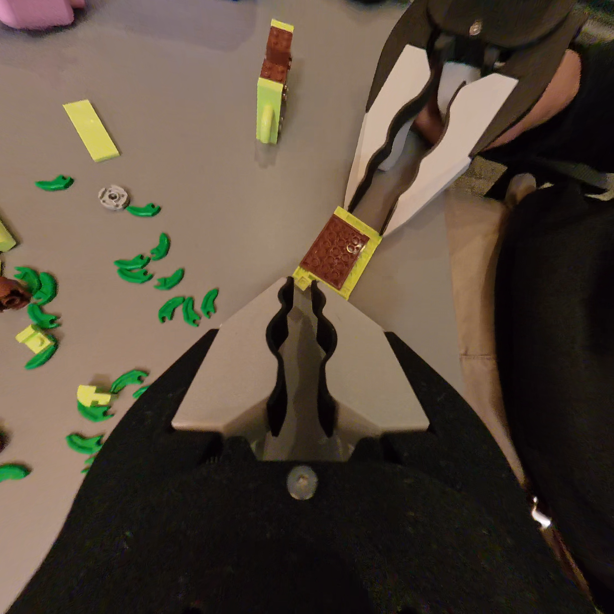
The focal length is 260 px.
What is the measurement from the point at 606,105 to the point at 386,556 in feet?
1.115

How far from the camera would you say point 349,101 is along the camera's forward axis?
0.232 metres

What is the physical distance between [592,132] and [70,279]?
0.413m

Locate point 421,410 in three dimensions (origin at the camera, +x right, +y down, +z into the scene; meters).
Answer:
(0.030, 0.027, 0.068)

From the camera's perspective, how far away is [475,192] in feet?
0.925

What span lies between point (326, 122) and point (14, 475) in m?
0.302

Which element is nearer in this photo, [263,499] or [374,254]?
[263,499]

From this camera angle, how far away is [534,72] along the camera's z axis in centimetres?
13.5

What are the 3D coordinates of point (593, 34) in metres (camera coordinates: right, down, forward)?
(1.870, -1.783, 1.682)

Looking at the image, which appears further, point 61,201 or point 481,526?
point 61,201

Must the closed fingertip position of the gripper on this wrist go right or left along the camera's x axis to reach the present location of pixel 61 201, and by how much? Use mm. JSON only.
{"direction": "left", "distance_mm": 155}

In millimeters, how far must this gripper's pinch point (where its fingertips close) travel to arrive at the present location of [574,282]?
186

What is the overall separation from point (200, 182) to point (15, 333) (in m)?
0.140

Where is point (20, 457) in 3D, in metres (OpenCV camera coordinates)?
(-0.142, 0.075, 0.128)

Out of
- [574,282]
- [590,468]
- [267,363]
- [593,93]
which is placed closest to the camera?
[267,363]

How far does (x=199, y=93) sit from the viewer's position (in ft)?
0.668

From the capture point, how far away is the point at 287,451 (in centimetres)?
15.1

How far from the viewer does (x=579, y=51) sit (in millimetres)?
190

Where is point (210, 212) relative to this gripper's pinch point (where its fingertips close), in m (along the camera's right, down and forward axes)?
(-0.068, -0.052, 0.028)

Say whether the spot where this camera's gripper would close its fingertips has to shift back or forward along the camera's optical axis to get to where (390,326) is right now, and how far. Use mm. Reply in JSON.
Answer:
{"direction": "forward", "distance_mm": 31}

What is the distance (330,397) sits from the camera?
72 millimetres

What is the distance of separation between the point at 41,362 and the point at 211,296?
0.305 ft

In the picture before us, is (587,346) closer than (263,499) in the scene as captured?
No

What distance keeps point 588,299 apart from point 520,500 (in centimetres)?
19.2

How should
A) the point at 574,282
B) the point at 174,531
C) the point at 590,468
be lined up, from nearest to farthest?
1. the point at 174,531
2. the point at 590,468
3. the point at 574,282

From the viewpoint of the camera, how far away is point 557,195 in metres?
0.229

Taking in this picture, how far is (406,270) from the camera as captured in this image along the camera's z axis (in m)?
0.198
